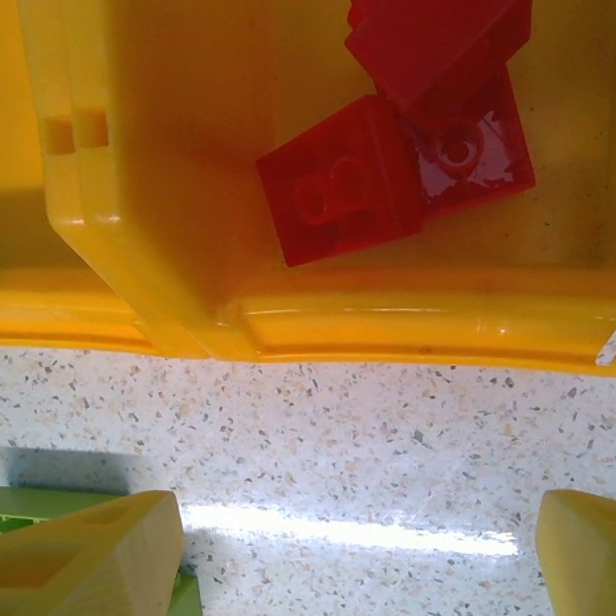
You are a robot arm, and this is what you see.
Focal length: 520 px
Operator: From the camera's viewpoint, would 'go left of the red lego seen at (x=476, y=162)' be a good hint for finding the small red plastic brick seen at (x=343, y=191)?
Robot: yes
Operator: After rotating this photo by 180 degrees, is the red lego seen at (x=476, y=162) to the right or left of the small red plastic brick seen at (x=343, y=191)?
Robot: left
